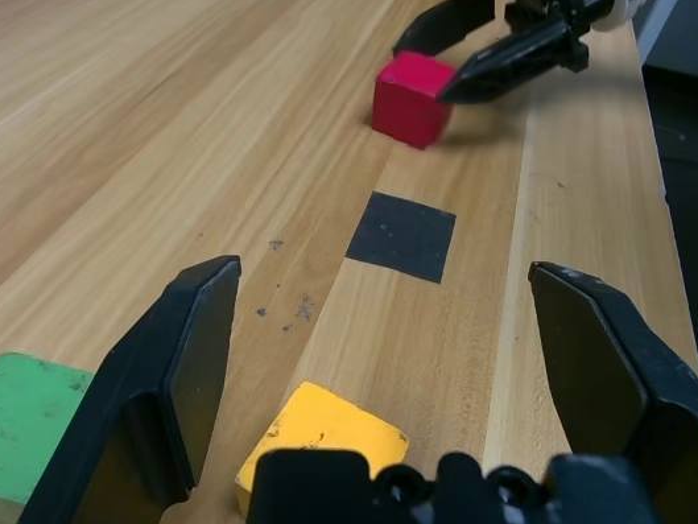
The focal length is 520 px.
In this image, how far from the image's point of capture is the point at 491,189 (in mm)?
310

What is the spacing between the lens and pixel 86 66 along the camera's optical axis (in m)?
0.37

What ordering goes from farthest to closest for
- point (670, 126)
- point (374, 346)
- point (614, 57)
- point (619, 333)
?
point (670, 126)
point (614, 57)
point (374, 346)
point (619, 333)

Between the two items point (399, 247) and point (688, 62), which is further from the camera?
point (688, 62)

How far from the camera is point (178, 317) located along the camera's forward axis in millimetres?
91

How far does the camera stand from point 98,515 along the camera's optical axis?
66 millimetres

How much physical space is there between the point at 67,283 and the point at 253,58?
23.7cm

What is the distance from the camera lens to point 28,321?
0.718ft

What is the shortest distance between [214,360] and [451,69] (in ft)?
0.90

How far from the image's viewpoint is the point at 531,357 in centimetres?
22.9

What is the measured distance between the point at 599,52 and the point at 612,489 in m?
0.49

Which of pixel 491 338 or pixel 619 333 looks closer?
pixel 619 333

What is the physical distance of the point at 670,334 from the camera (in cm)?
24.4

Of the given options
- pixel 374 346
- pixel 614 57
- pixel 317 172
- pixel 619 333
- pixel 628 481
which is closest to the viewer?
pixel 628 481

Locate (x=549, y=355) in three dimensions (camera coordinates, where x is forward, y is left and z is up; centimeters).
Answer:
(11.3, -4.4, -2.0)

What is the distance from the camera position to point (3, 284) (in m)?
0.23

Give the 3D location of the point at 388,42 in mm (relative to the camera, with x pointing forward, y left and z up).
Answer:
(436, -34, 186)

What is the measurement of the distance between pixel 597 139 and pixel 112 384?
1.196 feet

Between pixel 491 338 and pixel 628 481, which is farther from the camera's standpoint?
pixel 491 338

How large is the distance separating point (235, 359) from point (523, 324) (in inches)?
5.16

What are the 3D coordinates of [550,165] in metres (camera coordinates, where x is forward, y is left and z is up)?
(0.331, -0.130, 0.062)

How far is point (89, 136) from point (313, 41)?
0.661ft

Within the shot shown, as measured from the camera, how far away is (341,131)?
338 mm
